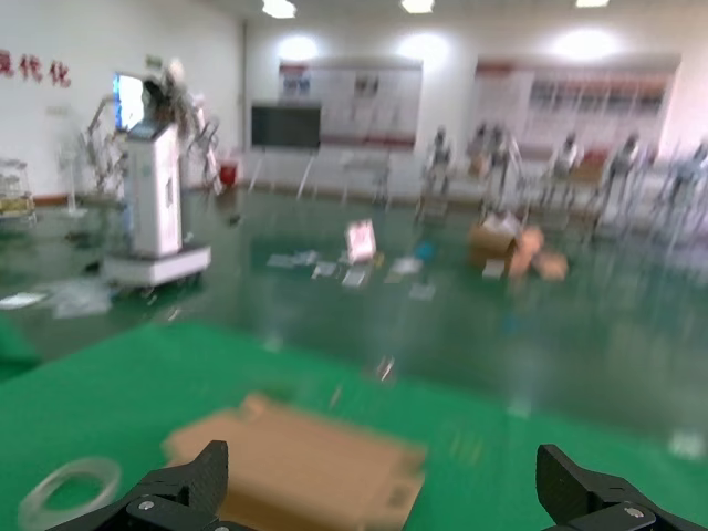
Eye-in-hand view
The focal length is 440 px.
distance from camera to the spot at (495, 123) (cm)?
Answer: About 657.9 centimetres
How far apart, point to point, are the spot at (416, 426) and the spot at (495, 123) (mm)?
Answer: About 6683 millimetres
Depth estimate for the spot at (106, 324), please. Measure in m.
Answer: About 2.545 metres
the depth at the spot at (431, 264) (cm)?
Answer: About 459.2 centimetres
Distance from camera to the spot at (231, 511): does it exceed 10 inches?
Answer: Yes
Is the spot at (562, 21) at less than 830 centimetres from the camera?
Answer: Yes
